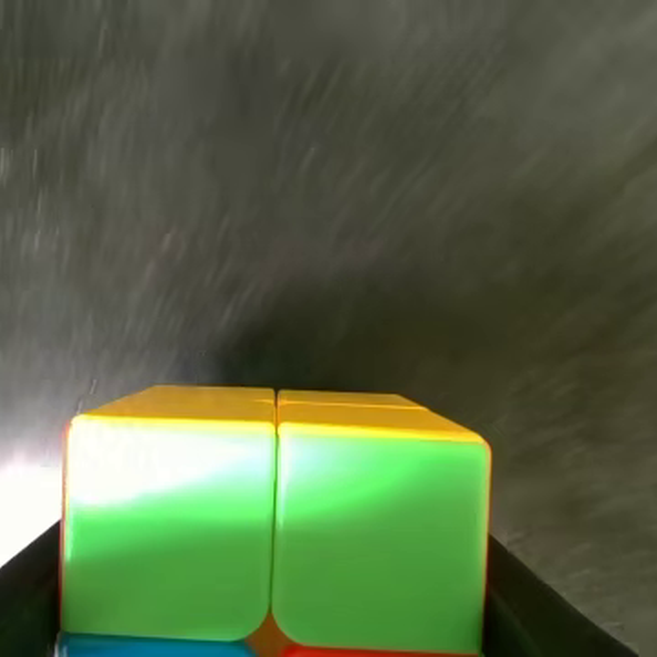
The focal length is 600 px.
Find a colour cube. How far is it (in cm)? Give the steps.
Position in the image: (274, 521)
Endpoints: (62, 521), (488, 521)
Span in the image = 488 - 62 = 426 px
Physical span ≈ 5.1 cm
Depth = focal length × physical span / span in the image = 600 × 5.1 / 426 = 7.2 cm
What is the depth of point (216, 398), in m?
0.10
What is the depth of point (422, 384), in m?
0.15
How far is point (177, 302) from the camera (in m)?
0.15
